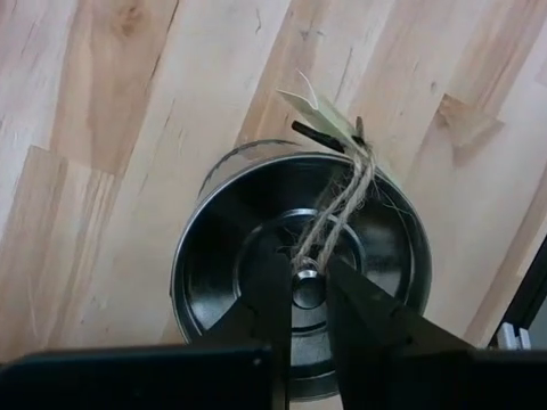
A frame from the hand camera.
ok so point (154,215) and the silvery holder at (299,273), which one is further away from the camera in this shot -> point (154,215)
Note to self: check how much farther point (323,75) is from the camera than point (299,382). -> 0.059 metres
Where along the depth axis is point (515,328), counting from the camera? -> 0.200 metres
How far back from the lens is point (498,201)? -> 0.182 metres
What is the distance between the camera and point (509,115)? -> 0.171 metres
